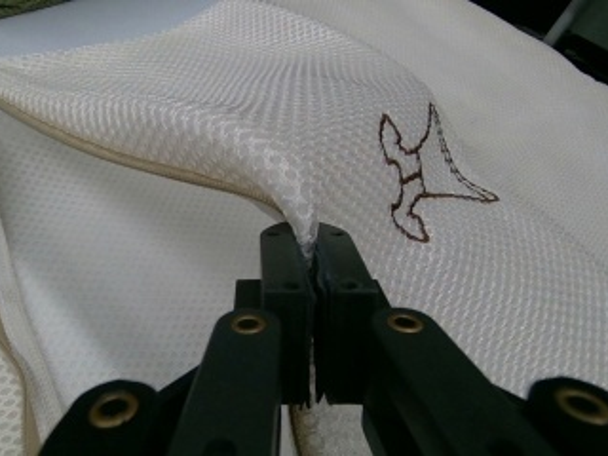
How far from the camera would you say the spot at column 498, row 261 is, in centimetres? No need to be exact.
Around 20 cm.
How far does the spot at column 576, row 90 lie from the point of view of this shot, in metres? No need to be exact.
Around 0.34 m.
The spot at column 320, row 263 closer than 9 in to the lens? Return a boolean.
True
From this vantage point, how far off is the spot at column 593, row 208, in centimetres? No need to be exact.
Around 28 cm.
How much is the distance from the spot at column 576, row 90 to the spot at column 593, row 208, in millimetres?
Around 119 mm.
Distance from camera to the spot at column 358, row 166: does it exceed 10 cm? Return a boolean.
True
